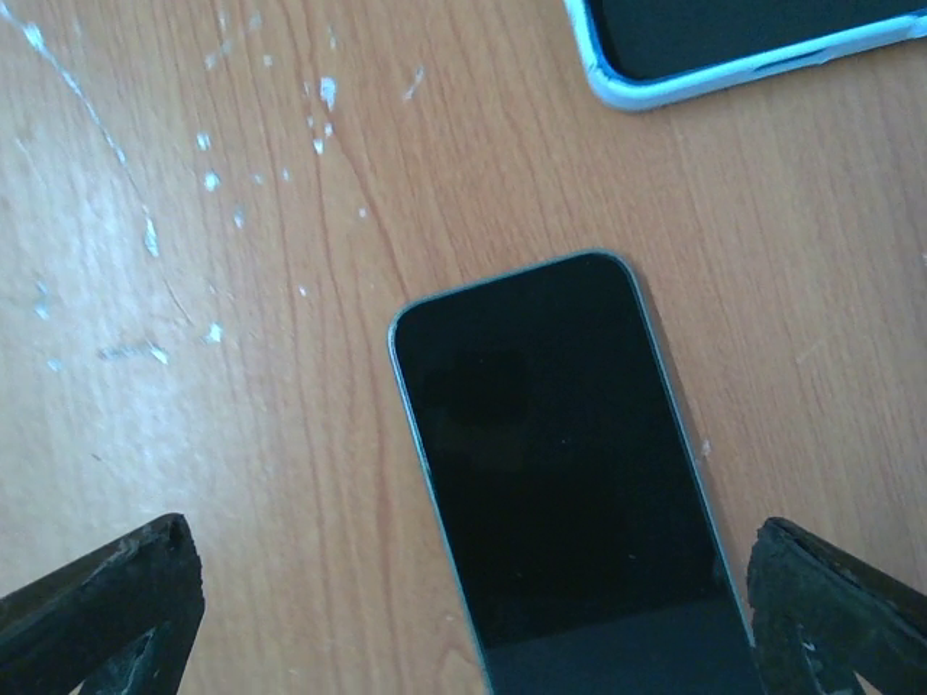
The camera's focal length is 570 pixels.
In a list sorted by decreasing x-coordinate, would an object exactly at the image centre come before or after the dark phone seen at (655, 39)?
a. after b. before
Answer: a
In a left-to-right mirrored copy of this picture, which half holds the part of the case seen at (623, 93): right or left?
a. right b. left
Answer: b
